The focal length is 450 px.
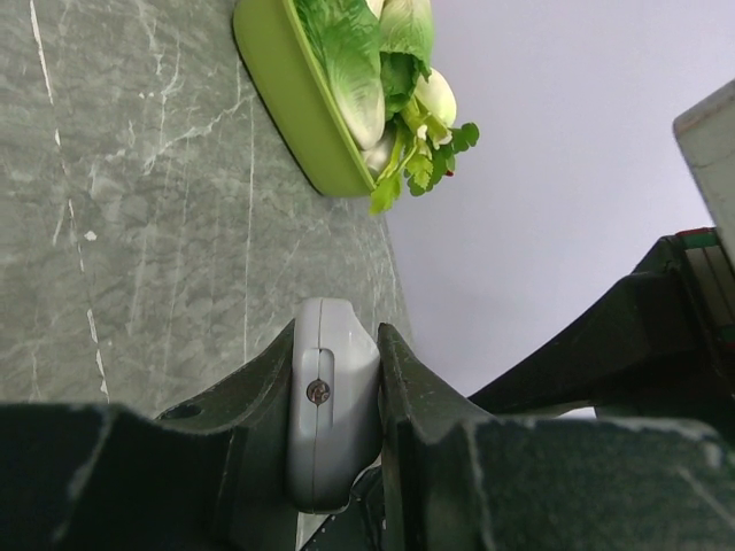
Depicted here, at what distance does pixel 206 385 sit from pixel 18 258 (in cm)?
13.8

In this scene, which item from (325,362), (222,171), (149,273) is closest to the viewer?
(325,362)

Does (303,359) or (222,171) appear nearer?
(303,359)

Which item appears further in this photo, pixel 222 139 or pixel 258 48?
pixel 258 48

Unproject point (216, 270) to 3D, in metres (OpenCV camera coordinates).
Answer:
(-0.115, -0.006, 0.347)

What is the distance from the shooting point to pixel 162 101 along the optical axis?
332 millimetres

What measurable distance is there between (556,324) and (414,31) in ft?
1.661

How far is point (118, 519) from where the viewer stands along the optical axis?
3.9 cm

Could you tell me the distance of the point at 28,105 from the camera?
236 mm

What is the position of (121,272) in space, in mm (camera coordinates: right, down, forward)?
(-146, -3, 265)

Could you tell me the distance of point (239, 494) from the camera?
63 millimetres

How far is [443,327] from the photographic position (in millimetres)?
816

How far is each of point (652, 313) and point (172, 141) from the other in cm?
33.1

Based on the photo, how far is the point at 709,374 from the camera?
10.1cm

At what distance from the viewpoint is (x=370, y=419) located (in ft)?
0.337

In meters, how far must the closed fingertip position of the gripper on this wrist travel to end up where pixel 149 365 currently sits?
0.177

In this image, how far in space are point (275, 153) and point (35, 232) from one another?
28.4cm

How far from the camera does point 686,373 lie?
0.352 ft

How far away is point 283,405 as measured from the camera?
9.1 centimetres

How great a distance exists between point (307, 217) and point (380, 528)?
13.79 inches

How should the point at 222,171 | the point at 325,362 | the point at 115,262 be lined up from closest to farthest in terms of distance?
the point at 325,362
the point at 115,262
the point at 222,171

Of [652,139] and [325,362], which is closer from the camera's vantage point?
[325,362]

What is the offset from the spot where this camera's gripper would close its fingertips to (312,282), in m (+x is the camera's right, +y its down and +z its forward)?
(-0.052, -0.013, 0.342)

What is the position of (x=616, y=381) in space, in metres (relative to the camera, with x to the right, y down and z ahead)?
(0.065, 0.027, 0.116)

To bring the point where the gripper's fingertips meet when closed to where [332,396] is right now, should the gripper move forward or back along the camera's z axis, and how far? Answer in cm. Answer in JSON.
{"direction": "back", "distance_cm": 4.9}

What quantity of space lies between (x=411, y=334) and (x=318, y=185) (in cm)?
37.0

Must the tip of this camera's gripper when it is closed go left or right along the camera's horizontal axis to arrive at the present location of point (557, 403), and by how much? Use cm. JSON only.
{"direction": "right", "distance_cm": 6.3}
